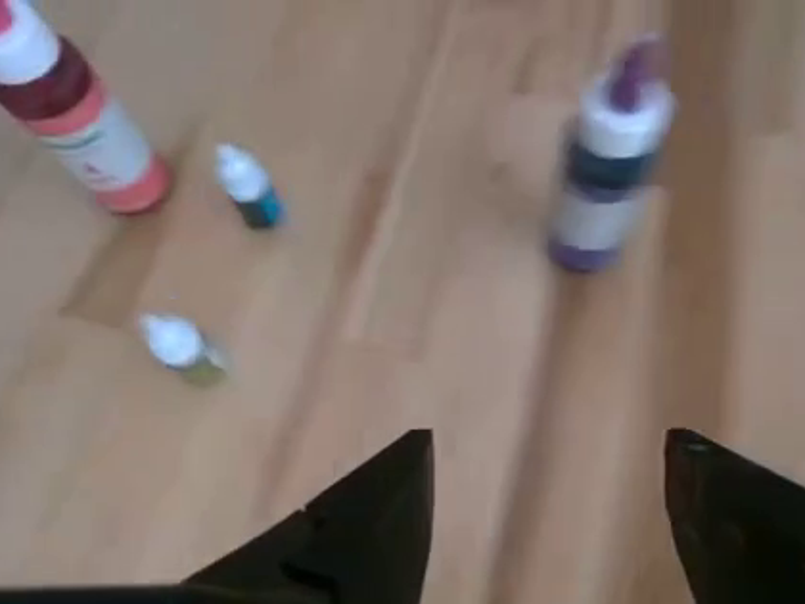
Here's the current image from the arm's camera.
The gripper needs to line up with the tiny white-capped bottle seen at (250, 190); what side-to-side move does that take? 0.12 m left
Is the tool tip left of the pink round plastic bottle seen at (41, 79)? no
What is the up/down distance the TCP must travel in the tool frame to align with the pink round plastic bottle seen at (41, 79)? 0.07 m up
